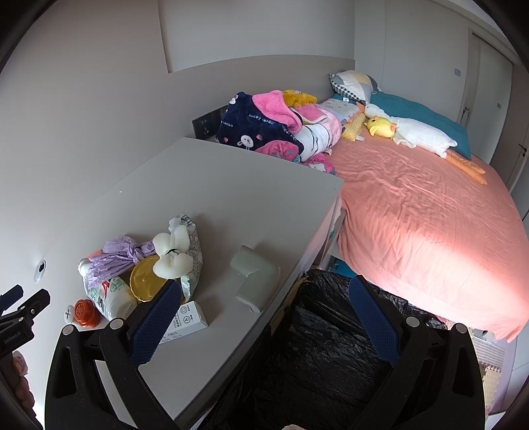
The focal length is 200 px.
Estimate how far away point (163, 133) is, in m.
0.51
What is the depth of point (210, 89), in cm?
56.4
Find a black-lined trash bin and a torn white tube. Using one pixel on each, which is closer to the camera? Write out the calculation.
Black-lined trash bin: pixel (314, 347), depth ≈ 40.5 cm
Torn white tube: pixel (256, 281), depth ≈ 21.7 cm
Compare the depths: 21.7 < 40.5
Answer: torn white tube
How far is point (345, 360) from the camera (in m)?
0.38
